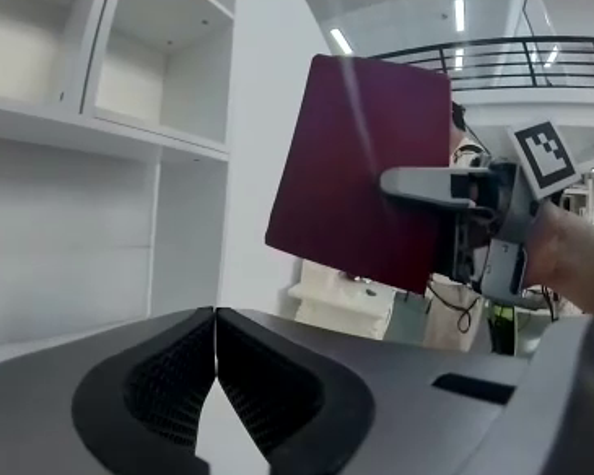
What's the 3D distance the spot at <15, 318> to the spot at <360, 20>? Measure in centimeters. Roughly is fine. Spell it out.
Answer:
Five hundred sixty-three centimetres.
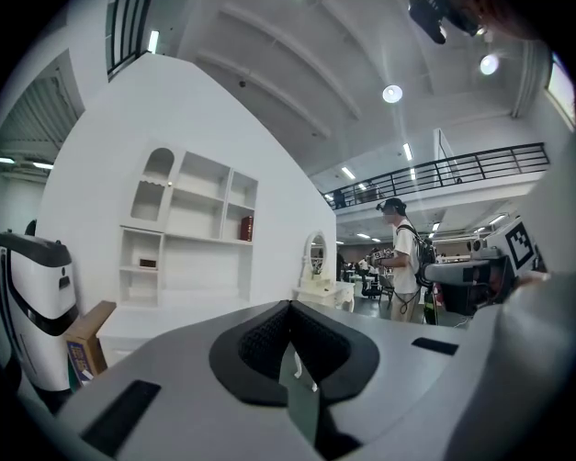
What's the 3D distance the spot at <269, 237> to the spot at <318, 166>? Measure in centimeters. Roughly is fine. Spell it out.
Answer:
Four hundred thirty-two centimetres.
